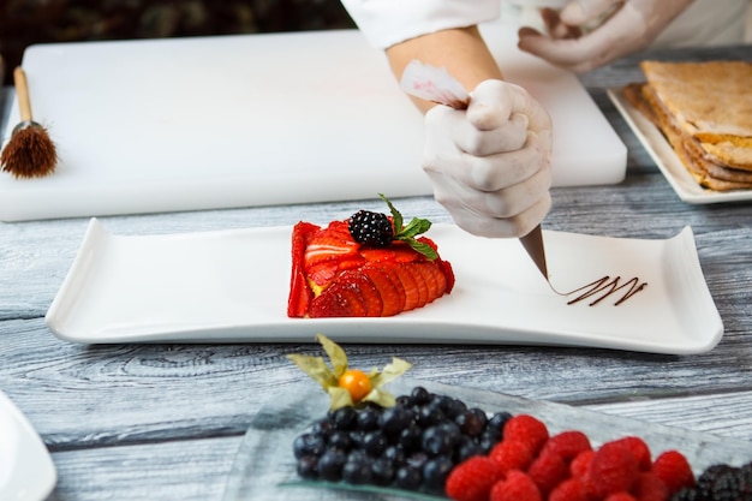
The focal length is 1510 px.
Which sits further from the lens, the physalis husk near (x=348, y=377) or the strawberry dessert slice near (x=364, y=267)?

Looks like the strawberry dessert slice.

Is the breadth of the white latex glove near (x=491, y=160) smaller than 20 cm?

Yes.

How long is the white rectangular plate near (x=470, y=315) at its longest point? Roughly is fine.

43 cm, roughly.

Longest side of the piping bag near (x=460, y=99) — how long? Roughly is fine.

I'd say 15 cm.

What would the strawberry dessert slice near (x=364, y=267) measure tip to tip? Roughly is fine.

10 cm.

Please tell me the depth of the piping bag near (x=460, y=99) as seen from the camera. Roughly is fine.

The piping bag near (x=460, y=99) sits about 92 cm away.

